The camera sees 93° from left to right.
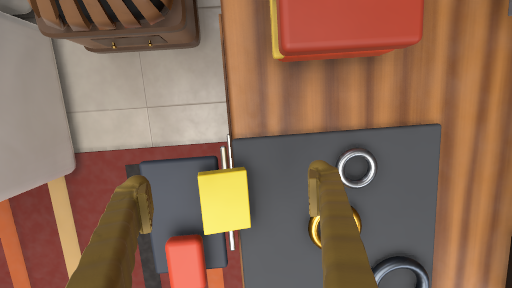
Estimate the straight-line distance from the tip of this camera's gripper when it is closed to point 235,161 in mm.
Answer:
92

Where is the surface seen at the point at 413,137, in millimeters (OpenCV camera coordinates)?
(209, -9, 324)

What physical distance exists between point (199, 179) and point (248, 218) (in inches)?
3.19

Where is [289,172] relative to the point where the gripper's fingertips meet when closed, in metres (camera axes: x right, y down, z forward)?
(0.067, -0.003, 0.095)

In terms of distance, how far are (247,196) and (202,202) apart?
0.06 meters

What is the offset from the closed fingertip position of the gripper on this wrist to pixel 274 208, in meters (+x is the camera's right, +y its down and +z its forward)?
(0.048, 0.047, 0.103)

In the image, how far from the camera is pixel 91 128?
4.057ft

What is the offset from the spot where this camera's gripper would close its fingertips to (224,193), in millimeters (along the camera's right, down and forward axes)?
(-16, 20, 73)

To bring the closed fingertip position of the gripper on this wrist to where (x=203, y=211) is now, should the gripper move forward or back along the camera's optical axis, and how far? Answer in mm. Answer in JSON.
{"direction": "forward", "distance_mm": 72}

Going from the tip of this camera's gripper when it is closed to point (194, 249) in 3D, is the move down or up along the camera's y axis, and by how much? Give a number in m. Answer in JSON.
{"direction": "down", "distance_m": 0.089}

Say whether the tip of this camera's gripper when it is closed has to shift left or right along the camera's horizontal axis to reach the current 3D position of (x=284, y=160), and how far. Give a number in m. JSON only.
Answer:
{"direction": "right", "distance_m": 0.060}

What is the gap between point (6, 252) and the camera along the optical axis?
1302mm

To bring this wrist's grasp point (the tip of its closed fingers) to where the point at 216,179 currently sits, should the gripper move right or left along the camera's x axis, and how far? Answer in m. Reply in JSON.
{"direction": "left", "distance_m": 0.025}

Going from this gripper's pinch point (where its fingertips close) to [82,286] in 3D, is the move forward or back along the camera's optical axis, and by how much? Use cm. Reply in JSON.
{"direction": "back", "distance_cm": 13.7}

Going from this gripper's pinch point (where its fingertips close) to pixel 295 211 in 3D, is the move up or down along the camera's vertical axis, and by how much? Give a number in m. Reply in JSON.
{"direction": "down", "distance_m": 0.051}

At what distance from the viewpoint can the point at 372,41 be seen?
0.772 ft

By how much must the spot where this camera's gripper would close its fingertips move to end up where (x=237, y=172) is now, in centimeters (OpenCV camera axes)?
(0.0, -0.6, 7.2)

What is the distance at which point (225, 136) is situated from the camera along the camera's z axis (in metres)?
1.27

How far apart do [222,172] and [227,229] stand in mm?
75

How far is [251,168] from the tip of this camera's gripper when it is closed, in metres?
0.09
